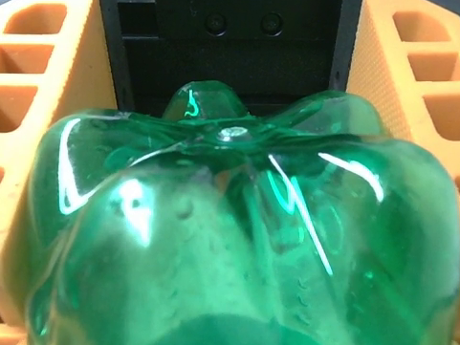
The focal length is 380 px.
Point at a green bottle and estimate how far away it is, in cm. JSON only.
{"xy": [205, 234], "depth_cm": 5.3}
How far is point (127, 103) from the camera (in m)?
0.117
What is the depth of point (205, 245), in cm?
5.2
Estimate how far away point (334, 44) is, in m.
0.114
